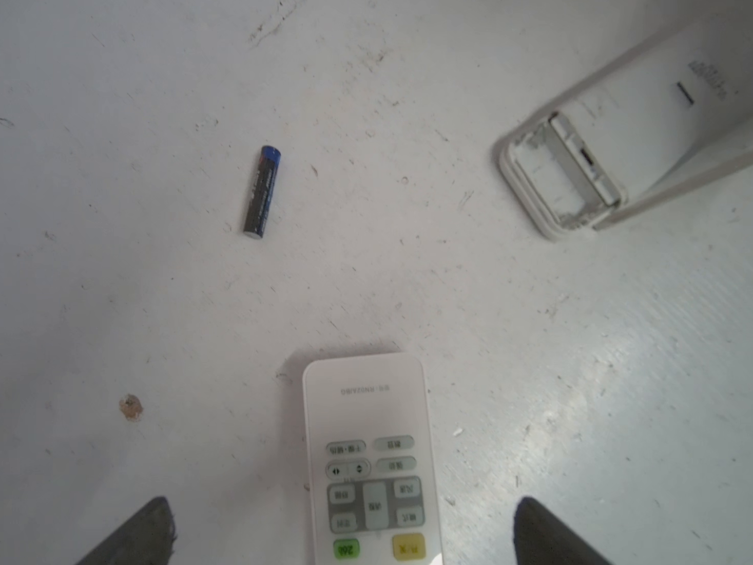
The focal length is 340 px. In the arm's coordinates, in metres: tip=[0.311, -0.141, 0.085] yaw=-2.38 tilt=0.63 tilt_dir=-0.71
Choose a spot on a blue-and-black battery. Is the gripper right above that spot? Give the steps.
Blue-and-black battery: pixel (270, 157)
Spot straight below the gripper: (344, 467)
Gap right in the picture ≈ -0.036 m
Gap up in the picture ≈ 0.141 m
Picture right, in the arm's axes = (cos(yaw), sin(yaw)) = (cos(-2.38), sin(-2.38)) = (-0.724, -0.690)
Picture up, in the arm's axes = (-sin(yaw), cos(yaw)) = (0.690, -0.724)
Move = gap right · picture right + gap up · picture up = -0.036 · (-0.724, -0.690) + 0.141 · (0.690, -0.724) = (0.123, -0.077) m
Target = tip + move = (0.311, -0.141) + (0.123, -0.077) = (0.434, -0.218) m
Distance to move = √(0.123² + (-0.077)²) = 0.145 m
Lined up (within 0.02 m)? 0.145 ≥ 0.02, so no
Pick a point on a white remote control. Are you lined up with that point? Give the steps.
White remote control: pixel (369, 447)
Spot straight below the gripper: (344, 467)
Gap right in the picture ≈ 0.011 m
Gap up in the picture ≈ 0.007 m
Picture right, in the arm's axes = (cos(yaw), sin(yaw)) = (cos(-2.38), sin(-2.38)) = (-0.724, -0.690)
Picture up, in the arm's axes = (-sin(yaw), cos(yaw)) = (0.690, -0.724)
Move = gap right · picture right + gap up · picture up = 0.011 · (-0.724, -0.690) + 0.007 · (0.690, -0.724) = (-0.003, -0.013) m
Target = tip + move = (0.311, -0.141) + (-0.003, -0.013) = (0.308, -0.154) m
Distance to move = √((-0.003)² + (-0.013)²) = 0.013 m
Lined up (within 0.02 m)? 0.013 < 0.02, so yes
